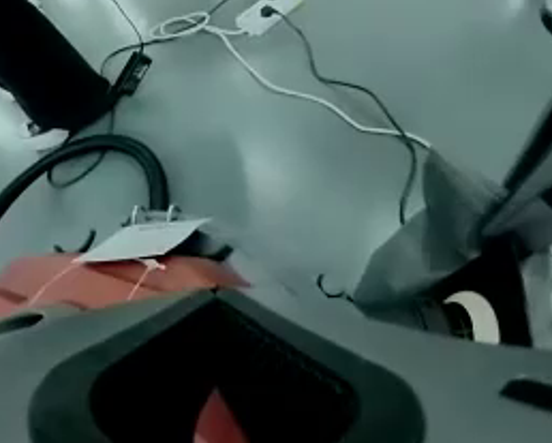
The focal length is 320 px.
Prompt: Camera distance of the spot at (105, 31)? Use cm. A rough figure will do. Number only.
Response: 91

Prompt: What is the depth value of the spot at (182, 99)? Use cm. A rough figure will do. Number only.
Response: 73

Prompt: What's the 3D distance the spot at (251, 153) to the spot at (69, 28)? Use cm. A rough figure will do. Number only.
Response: 104

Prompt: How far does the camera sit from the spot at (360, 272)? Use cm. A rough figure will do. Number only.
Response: 56

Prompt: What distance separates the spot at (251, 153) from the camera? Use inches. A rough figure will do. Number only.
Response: 26

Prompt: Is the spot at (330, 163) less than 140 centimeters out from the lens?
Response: Yes.

